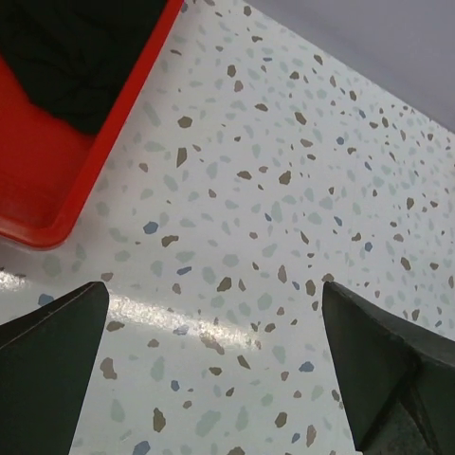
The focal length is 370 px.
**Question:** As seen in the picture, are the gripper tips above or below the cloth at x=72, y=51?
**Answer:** Below.

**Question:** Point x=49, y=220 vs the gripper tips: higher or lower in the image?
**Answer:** Higher.

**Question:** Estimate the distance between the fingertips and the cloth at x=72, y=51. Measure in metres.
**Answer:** 0.284m.

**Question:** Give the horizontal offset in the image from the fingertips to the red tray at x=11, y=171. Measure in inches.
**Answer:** 7.3in left.

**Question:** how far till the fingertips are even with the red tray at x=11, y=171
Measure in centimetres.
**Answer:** 17.2cm.

